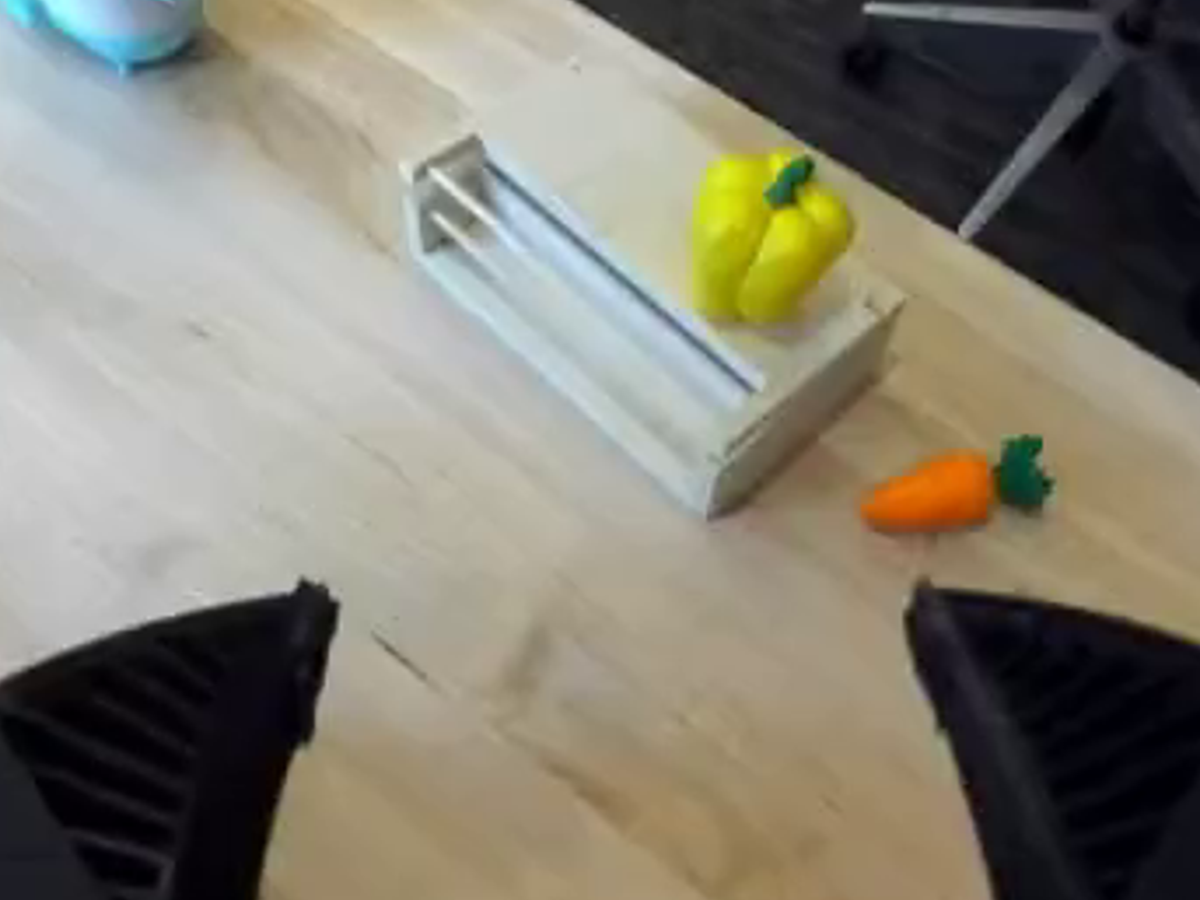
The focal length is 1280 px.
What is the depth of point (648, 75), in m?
0.636
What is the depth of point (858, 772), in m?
0.484
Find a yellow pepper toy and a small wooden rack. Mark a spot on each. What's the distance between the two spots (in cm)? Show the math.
Yellow pepper toy: pixel (764, 232), depth ≈ 46.0 cm
Small wooden rack: pixel (662, 358), depth ≈ 52.3 cm
Difference across the image ≈ 5.0 cm
Depth difference = 52.3 - 46.0 = 6.3 cm
Total distance = sqrt(difference across the image^2 + depth difference^2) = sqrt(5.0^2 + 6.3^2) = 8.0 cm
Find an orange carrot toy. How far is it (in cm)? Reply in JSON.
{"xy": [946, 488], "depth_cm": 51.4}
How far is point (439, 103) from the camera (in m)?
0.624
